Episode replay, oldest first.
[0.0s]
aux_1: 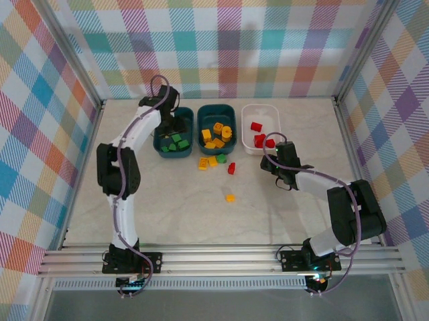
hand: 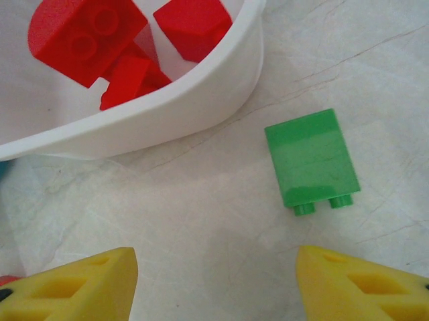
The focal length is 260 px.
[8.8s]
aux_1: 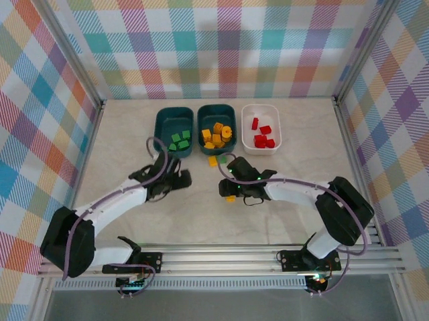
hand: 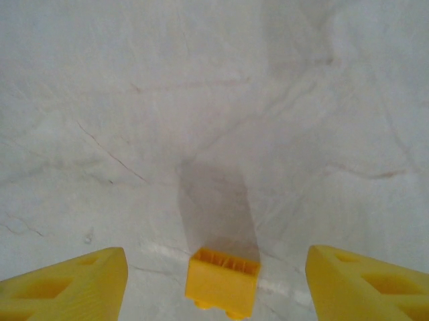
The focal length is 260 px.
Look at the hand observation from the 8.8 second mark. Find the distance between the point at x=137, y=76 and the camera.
about 143 mm
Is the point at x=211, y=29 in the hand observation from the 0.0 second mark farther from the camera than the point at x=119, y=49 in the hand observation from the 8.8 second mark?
no
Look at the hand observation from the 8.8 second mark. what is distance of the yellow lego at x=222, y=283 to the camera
about 114 mm
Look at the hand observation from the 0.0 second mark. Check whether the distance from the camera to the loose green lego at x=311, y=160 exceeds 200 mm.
no
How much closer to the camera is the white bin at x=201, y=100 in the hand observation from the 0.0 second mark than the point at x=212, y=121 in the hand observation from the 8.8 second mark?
33 mm
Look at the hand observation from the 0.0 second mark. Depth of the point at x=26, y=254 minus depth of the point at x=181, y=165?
about 25 mm
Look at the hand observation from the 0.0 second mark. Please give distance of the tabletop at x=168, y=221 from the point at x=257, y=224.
about 50 mm
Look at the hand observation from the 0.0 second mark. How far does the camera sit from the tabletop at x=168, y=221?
about 147 mm
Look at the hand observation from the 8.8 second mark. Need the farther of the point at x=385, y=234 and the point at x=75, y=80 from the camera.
the point at x=75, y=80
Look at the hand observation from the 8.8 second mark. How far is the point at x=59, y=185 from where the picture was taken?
about 163 mm
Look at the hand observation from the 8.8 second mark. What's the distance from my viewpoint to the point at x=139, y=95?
about 143 mm
